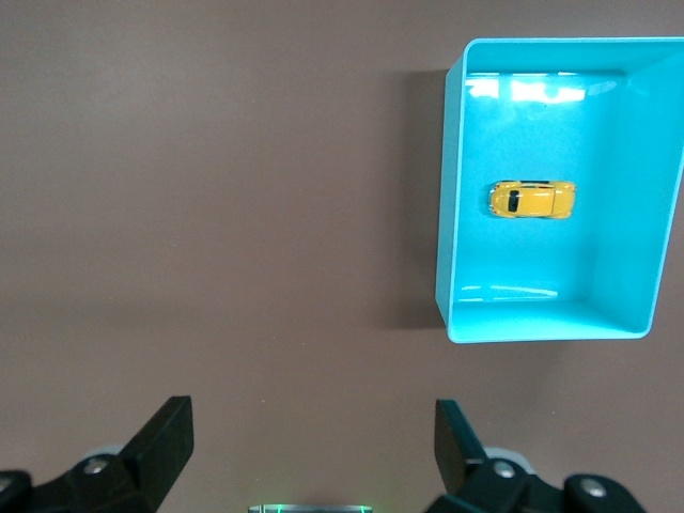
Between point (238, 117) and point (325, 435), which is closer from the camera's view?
point (238, 117)

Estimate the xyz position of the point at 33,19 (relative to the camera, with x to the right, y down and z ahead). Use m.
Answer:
(-0.353, -0.271, 0.467)

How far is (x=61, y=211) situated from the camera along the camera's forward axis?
522 mm

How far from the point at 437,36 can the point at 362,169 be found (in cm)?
17.6

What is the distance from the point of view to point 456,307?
1.817ft

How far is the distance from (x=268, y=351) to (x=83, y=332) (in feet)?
0.84

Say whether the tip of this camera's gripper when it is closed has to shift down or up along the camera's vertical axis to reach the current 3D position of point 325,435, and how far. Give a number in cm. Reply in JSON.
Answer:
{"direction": "down", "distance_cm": 20.6}

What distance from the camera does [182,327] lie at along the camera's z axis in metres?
0.57

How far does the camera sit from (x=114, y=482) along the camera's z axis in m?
0.10

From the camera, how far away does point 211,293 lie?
55.5 cm

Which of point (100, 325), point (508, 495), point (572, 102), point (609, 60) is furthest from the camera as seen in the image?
point (100, 325)

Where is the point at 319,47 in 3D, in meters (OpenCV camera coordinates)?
(-0.030, -0.247, 0.483)

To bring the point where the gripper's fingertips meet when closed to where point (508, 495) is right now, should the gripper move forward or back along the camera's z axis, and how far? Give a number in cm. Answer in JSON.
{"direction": "back", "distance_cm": 7.0}

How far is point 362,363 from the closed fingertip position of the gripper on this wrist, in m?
0.44

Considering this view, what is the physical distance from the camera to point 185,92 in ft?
1.61

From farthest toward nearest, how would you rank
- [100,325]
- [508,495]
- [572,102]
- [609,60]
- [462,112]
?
1. [100,325]
2. [572,102]
3. [609,60]
4. [462,112]
5. [508,495]

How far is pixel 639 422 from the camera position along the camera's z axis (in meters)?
0.62

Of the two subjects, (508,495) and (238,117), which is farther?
(238,117)

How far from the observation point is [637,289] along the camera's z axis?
47.0 centimetres

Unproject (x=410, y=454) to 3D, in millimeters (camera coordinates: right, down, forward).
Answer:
(101, 301, 630)

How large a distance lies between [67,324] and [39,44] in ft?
1.15

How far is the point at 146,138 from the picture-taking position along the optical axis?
50.3cm

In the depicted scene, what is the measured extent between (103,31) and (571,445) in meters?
0.85

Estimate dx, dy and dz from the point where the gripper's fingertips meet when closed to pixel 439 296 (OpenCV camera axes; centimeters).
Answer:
(13.3, -1.1, 36.7)

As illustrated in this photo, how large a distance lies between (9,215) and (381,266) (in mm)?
481

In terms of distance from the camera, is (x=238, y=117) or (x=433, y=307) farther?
(x=433, y=307)

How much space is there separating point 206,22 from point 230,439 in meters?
0.56
